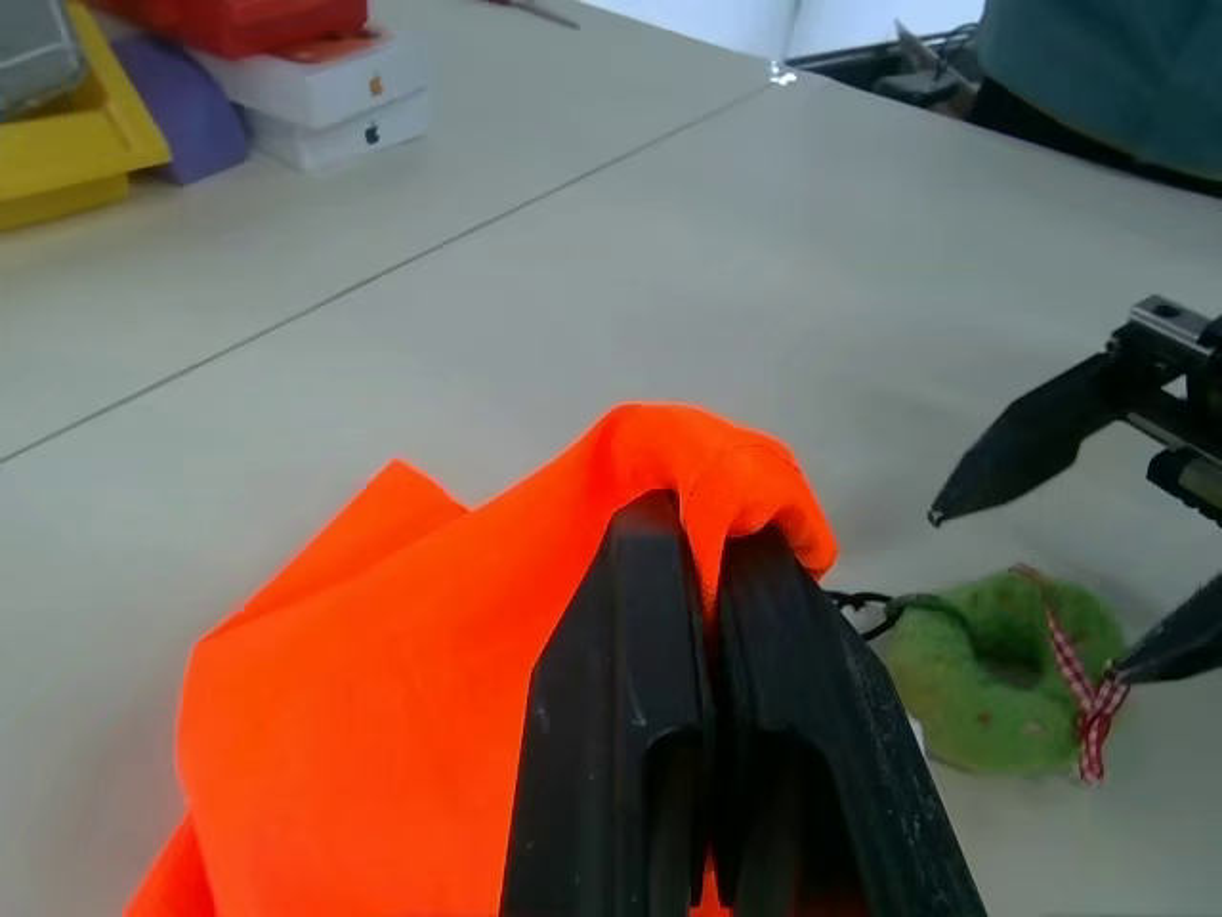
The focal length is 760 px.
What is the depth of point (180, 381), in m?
0.270
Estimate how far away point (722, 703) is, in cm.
6.5
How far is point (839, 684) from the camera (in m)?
0.064
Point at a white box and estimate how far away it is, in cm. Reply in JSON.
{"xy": [302, 148], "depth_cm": 39.7}
